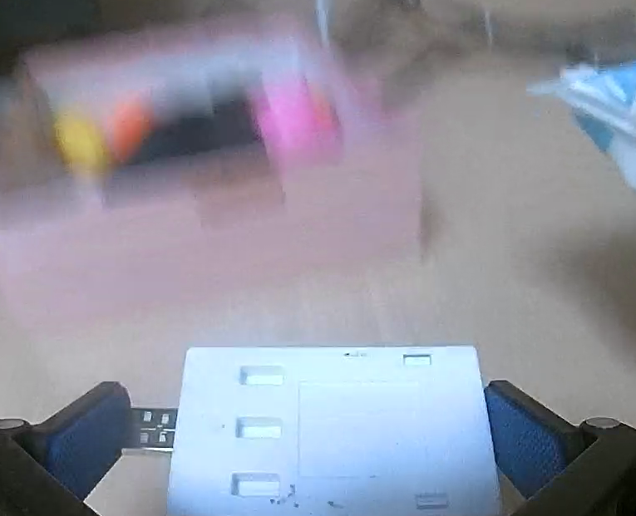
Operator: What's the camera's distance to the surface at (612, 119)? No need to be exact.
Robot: 18 cm
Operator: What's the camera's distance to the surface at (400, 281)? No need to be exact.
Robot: 30 cm
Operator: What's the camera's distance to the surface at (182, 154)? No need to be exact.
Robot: 26 cm
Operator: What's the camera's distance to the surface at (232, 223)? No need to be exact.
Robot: 26 cm
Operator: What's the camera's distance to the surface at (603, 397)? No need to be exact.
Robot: 24 cm
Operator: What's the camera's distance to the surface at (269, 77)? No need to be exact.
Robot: 42 cm
